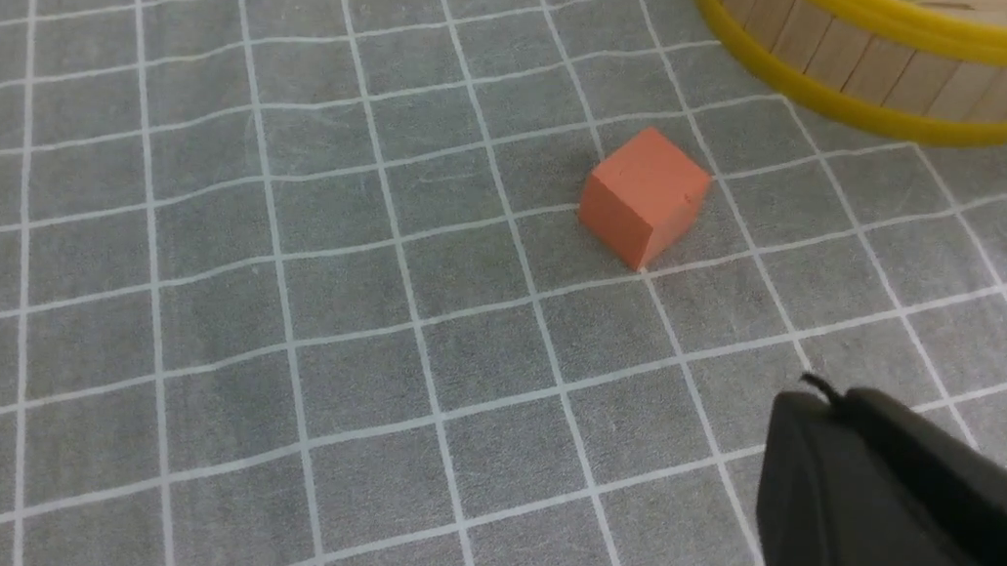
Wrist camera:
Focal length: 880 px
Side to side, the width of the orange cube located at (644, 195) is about 1.9 inches.
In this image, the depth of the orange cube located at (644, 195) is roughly 13.2 inches.
